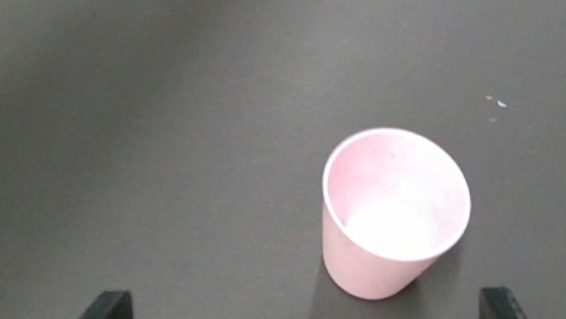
Query: In the real world, how wide is the cup in m? Round it.
Result: Measured across, the cup comes to 0.07 m.
Query: What distance separates the cup from the camera in m? Round it.
Result: From the look of it, the cup is 0.36 m from the camera.
